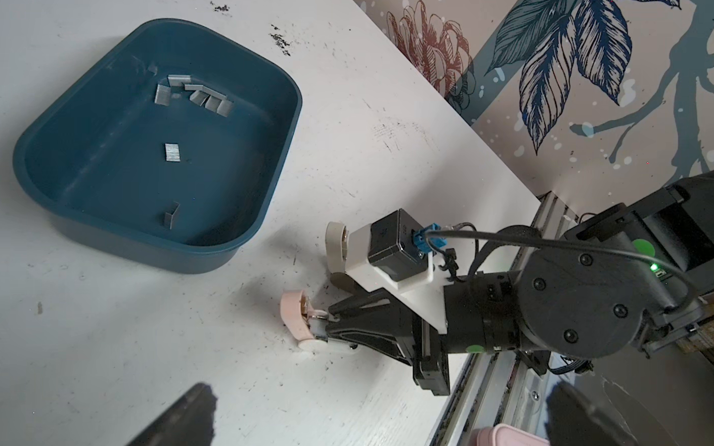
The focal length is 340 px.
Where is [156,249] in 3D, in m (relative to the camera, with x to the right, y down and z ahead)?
(-0.138, 0.016, 0.249)

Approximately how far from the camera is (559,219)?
0.649 metres

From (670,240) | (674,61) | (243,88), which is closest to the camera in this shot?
(670,240)

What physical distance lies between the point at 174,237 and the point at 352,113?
0.314m

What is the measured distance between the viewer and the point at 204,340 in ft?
0.950

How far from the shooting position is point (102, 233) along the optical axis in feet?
0.794

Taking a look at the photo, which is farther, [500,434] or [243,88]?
[243,88]

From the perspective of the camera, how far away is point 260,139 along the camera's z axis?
413 millimetres

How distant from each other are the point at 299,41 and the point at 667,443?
0.787 m

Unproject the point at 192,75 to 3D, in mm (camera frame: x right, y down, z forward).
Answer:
(-190, -162, 404)

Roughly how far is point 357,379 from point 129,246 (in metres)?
0.215

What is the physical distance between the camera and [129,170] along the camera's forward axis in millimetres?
325

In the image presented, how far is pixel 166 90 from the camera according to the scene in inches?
15.11

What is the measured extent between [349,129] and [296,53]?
152mm

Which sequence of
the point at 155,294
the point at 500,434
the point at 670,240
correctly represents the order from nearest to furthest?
the point at 670,240 < the point at 155,294 < the point at 500,434

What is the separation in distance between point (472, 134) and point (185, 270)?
0.570 m

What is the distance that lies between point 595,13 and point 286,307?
2.090 feet

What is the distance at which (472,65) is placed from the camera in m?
0.684

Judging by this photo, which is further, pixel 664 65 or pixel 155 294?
pixel 664 65

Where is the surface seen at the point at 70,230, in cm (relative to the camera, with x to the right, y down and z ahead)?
(-20.4, 0.4, 26.0)

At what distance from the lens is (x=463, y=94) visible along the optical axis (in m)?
0.725

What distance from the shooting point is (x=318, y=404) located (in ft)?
0.997

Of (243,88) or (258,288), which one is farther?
(243,88)
